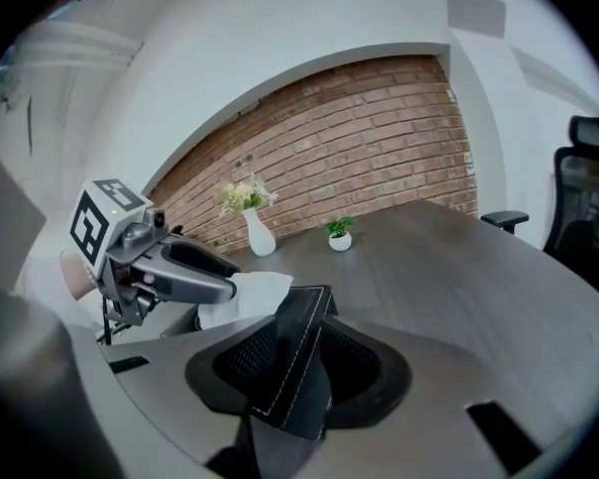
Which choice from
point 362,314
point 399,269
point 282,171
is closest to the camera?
point 362,314

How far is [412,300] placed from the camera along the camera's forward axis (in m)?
0.188

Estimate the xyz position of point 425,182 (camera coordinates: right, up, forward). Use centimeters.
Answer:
(56.4, 26.1, 54.6)

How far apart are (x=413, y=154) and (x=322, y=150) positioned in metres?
0.409

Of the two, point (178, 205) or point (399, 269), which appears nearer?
point (399, 269)

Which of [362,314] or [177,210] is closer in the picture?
[362,314]

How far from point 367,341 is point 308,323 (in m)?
0.061

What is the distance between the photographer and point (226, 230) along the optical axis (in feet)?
2.872

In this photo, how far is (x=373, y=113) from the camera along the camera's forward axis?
0.500 metres

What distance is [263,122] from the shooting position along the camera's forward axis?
61.0cm

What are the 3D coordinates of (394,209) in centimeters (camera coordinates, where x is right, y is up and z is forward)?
(41.3, 13.2, 58.9)

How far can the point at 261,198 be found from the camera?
542 mm

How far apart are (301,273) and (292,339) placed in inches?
11.15

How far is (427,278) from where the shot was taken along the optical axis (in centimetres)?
20.9

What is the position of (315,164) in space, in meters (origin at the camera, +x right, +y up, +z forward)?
(0.070, 0.336, 0.641)

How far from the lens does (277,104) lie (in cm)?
56.5

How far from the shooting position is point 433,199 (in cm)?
55.9

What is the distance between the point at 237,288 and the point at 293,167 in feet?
2.105

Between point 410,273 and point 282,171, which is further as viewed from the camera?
point 282,171

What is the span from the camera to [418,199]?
0.579 meters

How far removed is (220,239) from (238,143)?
0.580m

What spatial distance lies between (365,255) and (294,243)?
331mm

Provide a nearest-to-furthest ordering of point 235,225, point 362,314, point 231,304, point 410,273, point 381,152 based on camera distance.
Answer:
point 231,304 → point 362,314 → point 410,273 → point 381,152 → point 235,225
